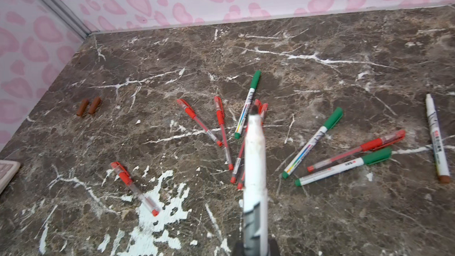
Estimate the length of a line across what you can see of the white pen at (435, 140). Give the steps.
Physical span ≈ 12.7 cm
Edge pixels: (426, 94), (445, 183)
Span in pixels = √((445 - 426)² + (183 - 94)²) = 91 px
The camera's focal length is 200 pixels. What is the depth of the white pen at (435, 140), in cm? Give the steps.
Distance from the camera = focal length · physical span / span in pixels = 200 · 12.7 / 91 = 27.9 cm
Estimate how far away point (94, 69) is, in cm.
55.3
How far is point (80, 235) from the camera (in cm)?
33.2
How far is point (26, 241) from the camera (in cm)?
34.9
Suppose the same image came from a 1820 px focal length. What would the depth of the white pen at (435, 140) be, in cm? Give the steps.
Distance from the camera = focal length · physical span / span in pixels = 1820 · 12.7 / 91 = 254.0 cm
